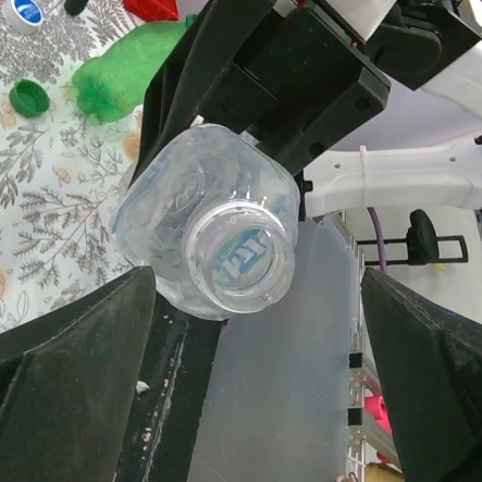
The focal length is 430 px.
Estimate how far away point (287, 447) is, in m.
0.575
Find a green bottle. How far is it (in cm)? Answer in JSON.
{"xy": [112, 82], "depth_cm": 39.3}
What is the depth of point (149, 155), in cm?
21.2
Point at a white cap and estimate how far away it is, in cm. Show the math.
Location: (23, 13)
Endpoints: (11, 25), (35, 2)
Size in the image = √((35 − 11)² + (25 − 2)²) = 33 px
Physical size ≈ 3.1 cm
Distance = focal length × physical size ÷ size in the image = 430 × 3.1 ÷ 33 = 40.4 cm
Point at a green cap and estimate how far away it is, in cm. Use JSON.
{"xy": [29, 100], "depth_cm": 36.7}
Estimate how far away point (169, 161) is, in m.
0.145
